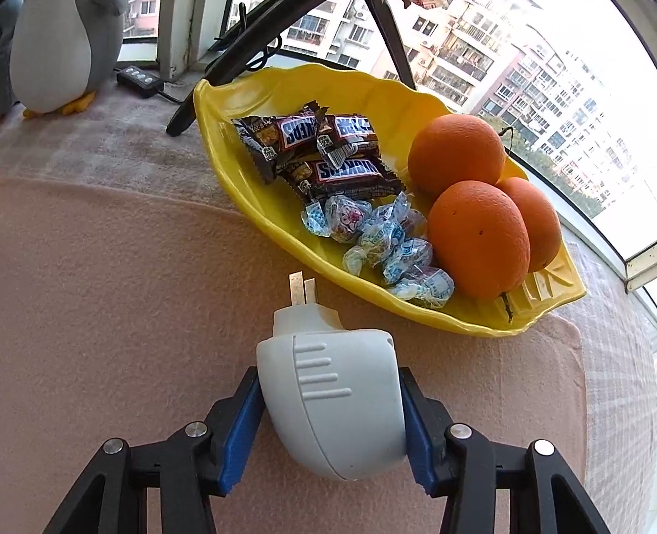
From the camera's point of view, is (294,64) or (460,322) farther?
(294,64)

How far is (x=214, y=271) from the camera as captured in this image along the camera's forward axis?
0.477 feet

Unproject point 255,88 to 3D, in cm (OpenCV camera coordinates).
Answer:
(-4.6, -11.7, 16.1)

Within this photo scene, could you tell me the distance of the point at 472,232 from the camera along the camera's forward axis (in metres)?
0.146

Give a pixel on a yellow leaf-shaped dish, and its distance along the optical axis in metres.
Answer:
(374, 95), 0.213 metres

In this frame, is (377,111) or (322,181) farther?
(377,111)

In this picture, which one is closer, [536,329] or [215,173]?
[215,173]

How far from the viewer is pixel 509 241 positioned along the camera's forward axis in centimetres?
14.1

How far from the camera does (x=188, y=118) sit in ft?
0.588

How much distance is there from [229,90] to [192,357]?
14.6cm

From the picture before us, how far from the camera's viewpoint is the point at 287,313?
0.370 ft

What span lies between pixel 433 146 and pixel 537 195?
0.089 m

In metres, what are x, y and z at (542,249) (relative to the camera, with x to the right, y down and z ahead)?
(0.153, -0.017, 0.171)

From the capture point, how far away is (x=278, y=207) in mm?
158

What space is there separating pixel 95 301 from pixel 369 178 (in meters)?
0.176

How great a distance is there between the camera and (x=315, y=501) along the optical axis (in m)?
0.105

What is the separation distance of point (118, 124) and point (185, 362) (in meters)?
0.204

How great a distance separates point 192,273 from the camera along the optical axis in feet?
0.462
